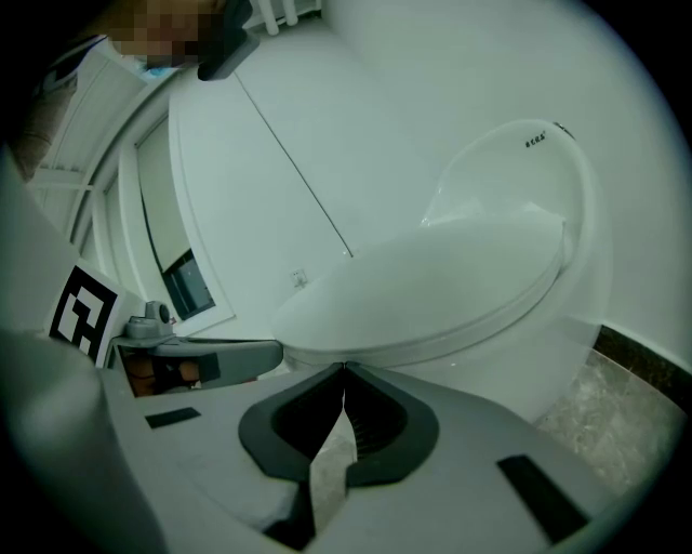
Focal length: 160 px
**Question:** Compute the norm of the vector from point 287,260 to point 391,170.
A) 154 centimetres B) 83 centimetres C) 45 centimetres
**Answer:** B

**Question:** Compute the norm of the vector from point 254,210 to point 396,171.
A) 175 centimetres B) 89 centimetres
**Answer:** B

**Question:** Compute the norm of the vector from point 425,137 to point 235,370.
A) 203 centimetres B) 66 centimetres C) 115 centimetres
**Answer:** C

**Question:** Which is farther out, point 261,308 or point 425,137?
A) point 425,137 B) point 261,308
**Answer:** B

**Question:** Determine whether point 391,170 is positioned at a distance of less than 48 centimetres from the camera.
A) No B) Yes
**Answer:** A

**Question:** does point 235,370 exceed 20 centimetres in distance from the camera
A) Yes B) No
**Answer:** B

